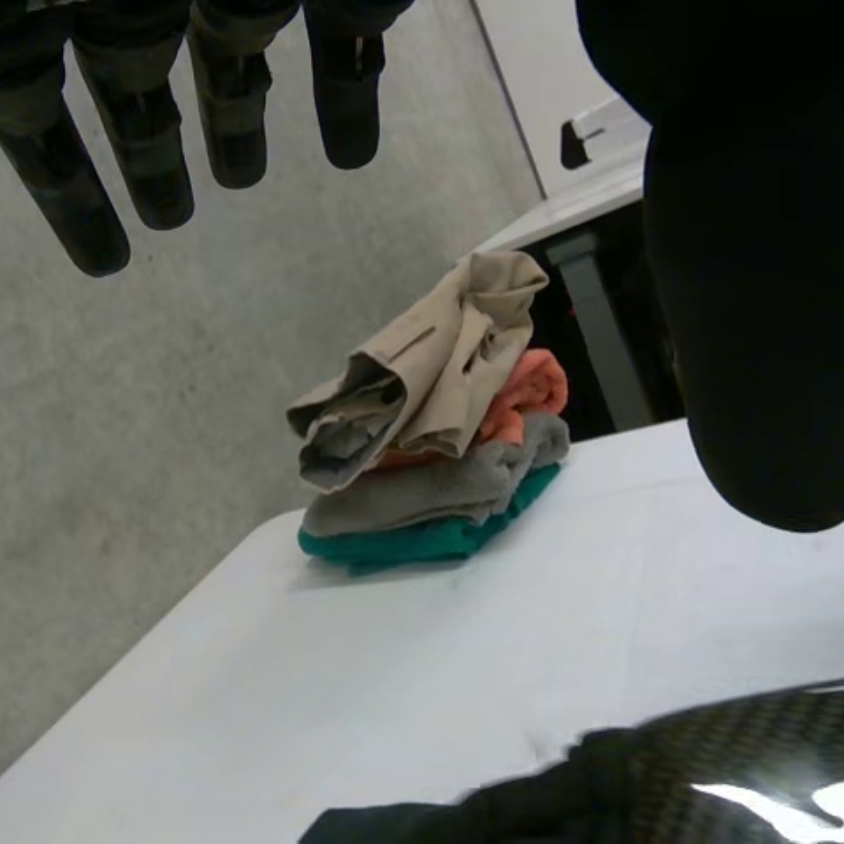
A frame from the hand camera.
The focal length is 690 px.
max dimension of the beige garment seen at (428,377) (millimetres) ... 257
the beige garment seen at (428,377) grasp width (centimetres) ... 11
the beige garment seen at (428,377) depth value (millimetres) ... 536
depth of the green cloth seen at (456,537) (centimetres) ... 58
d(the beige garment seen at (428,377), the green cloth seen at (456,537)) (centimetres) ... 14
